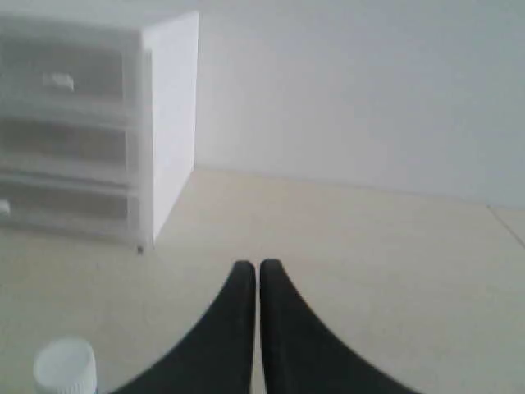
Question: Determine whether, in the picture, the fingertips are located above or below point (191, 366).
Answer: In the picture, the fingertips are above point (191, 366).

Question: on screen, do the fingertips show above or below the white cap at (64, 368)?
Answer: In the frame, the fingertips are above the white cap at (64, 368).

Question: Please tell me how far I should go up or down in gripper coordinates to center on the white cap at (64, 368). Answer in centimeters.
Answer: It's 13.3 cm down in the gripper's frame.

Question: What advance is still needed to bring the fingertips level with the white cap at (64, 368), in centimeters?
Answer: 10.3 cm.

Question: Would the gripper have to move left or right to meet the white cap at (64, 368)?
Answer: Should be left.

